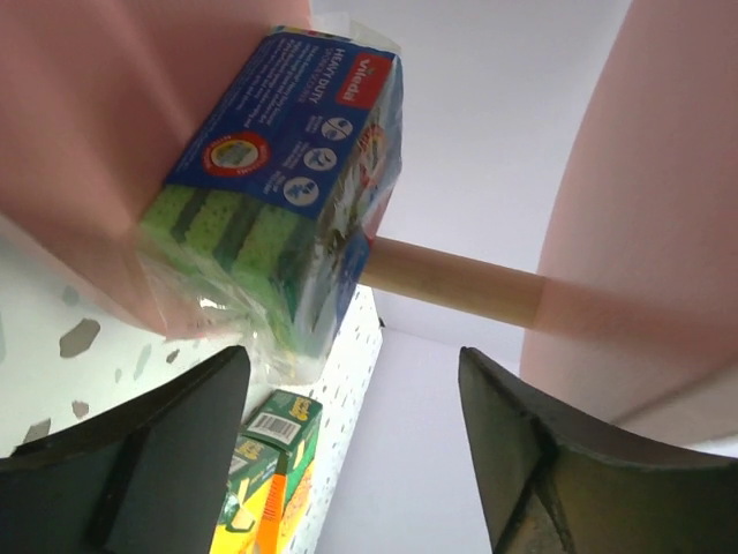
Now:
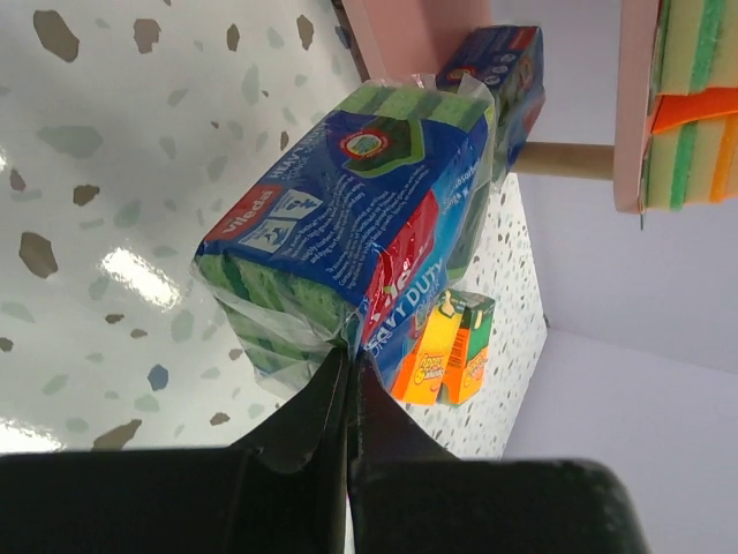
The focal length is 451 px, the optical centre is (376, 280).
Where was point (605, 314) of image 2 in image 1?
[443, 325]
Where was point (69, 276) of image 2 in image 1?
out of view
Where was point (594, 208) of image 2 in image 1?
[442, 241]
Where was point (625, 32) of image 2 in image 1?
out of view
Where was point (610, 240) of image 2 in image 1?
hidden
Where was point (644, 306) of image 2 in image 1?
[482, 323]
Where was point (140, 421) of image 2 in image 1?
out of view
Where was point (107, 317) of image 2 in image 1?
out of view
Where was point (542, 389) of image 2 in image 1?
[377, 401]
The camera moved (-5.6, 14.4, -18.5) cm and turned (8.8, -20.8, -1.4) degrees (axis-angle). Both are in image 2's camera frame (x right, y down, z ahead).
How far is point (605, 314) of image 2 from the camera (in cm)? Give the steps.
In image 1: (443, 325)
Lens distortion: small
With the camera's turn undone = (443, 325) rotated by (-8.8, 20.8, 1.4) degrees = (632, 413)
Shift in y = 413 - 314 = 99 px
Pixels from centre = 413 - 280 = 133 px
Depth = (focal length * move down - pixels from centre * move ahead) / shift = (451 * 14.4 - 133 * (-18.5)) / 99 = (6494.4 - (-2460.5)) / 99 = 8954.9 / 99 = 90.5 cm
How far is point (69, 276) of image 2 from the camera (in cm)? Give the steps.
In image 1: out of view, so can't triangulate
Depth: about 20.6 cm
